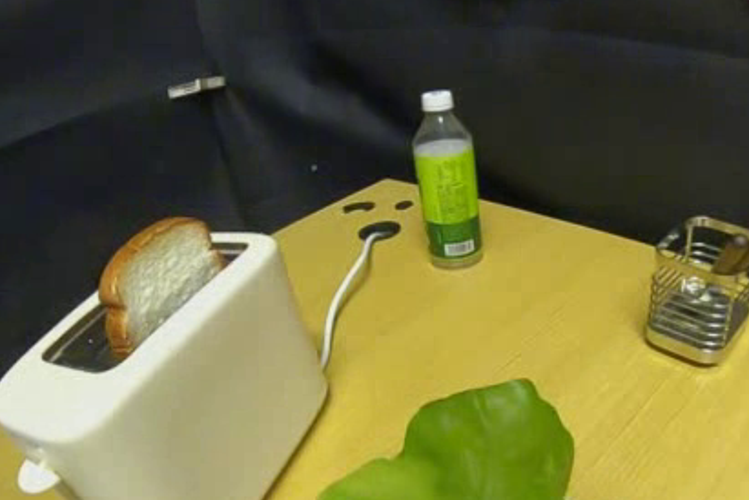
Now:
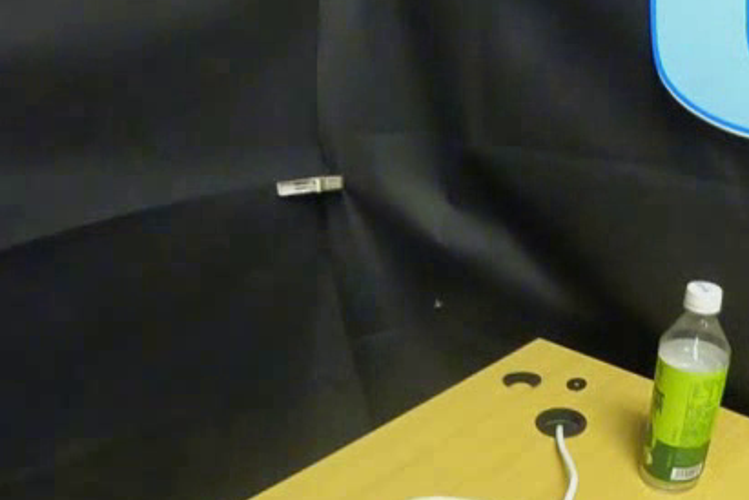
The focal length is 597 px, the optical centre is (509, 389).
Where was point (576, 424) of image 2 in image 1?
[391, 231]
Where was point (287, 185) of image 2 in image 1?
[176, 89]
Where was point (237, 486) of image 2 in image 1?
hidden
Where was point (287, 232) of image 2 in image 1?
[180, 126]
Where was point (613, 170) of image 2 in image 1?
[418, 34]
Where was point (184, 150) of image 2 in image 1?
[92, 76]
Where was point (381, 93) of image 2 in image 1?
[249, 6]
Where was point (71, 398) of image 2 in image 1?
[19, 283]
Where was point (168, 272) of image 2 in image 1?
[87, 172]
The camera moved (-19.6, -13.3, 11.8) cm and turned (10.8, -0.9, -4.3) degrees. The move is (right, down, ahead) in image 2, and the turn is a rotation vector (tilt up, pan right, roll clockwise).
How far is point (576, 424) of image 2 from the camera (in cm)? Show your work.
Same point in image 1: (391, 231)
Lens distortion: too large to triangulate
Depth ≈ 61.6 cm
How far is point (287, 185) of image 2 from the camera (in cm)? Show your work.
Same point in image 1: (176, 89)
Lens distortion: too large to triangulate
Depth ≈ 78.8 cm
